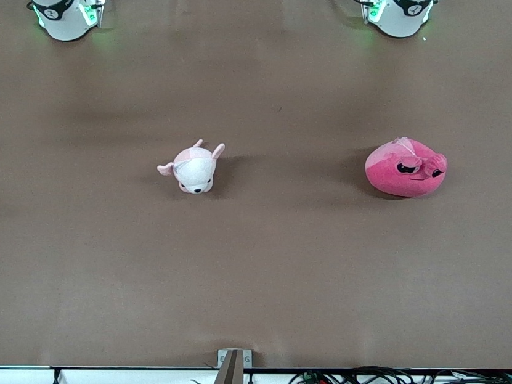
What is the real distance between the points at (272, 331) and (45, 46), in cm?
108.4
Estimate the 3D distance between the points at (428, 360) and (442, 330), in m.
0.080
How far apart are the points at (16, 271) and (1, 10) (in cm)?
85.9
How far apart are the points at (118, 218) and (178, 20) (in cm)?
65.3
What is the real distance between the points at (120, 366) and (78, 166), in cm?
53.4
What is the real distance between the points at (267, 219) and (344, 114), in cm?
38.8
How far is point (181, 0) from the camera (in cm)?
133.2
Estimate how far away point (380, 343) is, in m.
0.967
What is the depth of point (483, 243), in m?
1.046
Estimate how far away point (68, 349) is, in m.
0.977
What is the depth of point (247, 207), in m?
1.093
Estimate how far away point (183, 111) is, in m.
1.199
